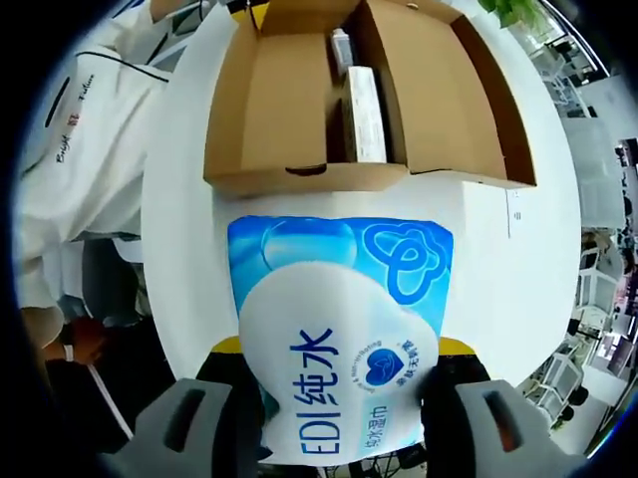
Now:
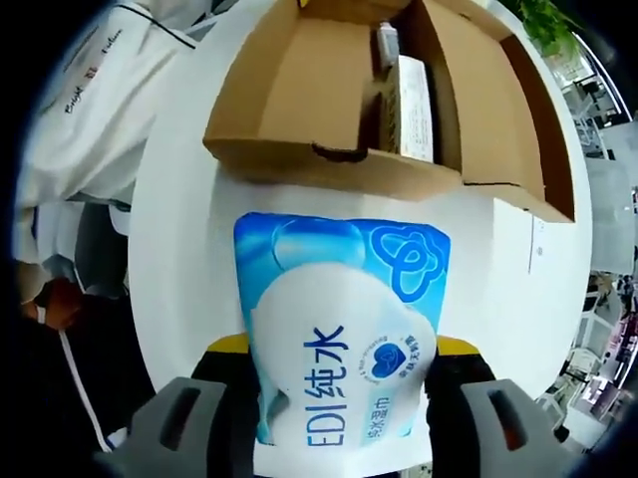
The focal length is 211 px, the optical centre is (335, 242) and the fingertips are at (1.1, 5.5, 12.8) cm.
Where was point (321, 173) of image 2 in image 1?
[296, 184]
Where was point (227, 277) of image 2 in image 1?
[226, 281]
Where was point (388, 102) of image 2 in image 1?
[346, 108]
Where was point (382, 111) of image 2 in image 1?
[343, 115]
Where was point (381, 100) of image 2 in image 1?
[342, 106]
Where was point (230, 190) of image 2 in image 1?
[227, 207]
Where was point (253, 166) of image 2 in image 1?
[243, 187]
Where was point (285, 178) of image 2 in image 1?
[270, 191]
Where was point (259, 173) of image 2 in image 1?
[249, 191]
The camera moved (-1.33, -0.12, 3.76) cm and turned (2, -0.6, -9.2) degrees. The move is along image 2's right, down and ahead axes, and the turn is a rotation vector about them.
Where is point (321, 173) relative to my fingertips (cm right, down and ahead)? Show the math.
In image 1: (296, 184)
Lens distortion: too large to triangulate
Depth by eye ≈ 14.1 cm
Right of the camera ≈ -1.0 cm
Down from the camera ≈ -4.8 cm
From the fingertips = (right, down, depth) − fingertips = (-1.0, -4.8, 14.1) − (1.1, 5.5, 12.8) = (-2.1, -10.3, 1.3) cm
Between the fingers? no
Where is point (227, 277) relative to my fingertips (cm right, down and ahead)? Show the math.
In image 1: (226, 281)
Lens distortion: too large to triangulate
Depth by eye ≈ 17.8 cm
Right of the camera ≈ -10.2 cm
Down from the camera ≈ 3.3 cm
From the fingertips = (right, down, depth) − fingertips = (-10.2, 3.3, 17.8) − (1.1, 5.5, 12.8) = (-11.3, -2.2, 5.0) cm
Between the fingers? no
